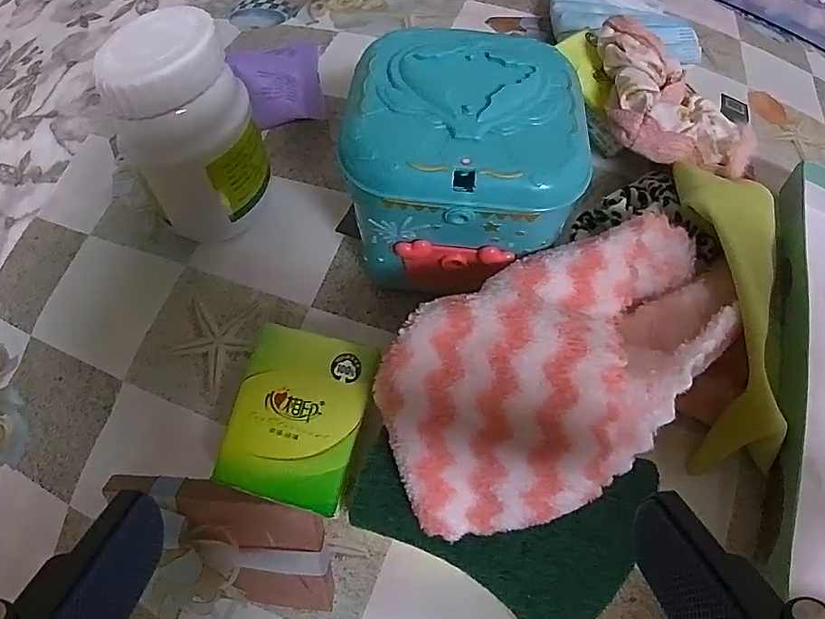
Considering only the image's vertical axis, the way the white bottle lies from the pink-and-white striped fluffy cloth at (x=521, y=394) is up.
To reach the white bottle, the pink-and-white striped fluffy cloth at (x=521, y=394) would have to move horizontally in the image, toward the left.
The horizontal direction the green tissue pack must move in the image to reach the lime-green cloth at (x=737, y=210) is right.
For the green tissue pack versus the white bottle in the camera frame, the vertical direction is down.
Considering only the image's vertical axis, the way the pink-and-white striped fluffy cloth at (x=521, y=394) lies from the lime-green cloth at (x=737, y=210) is down.
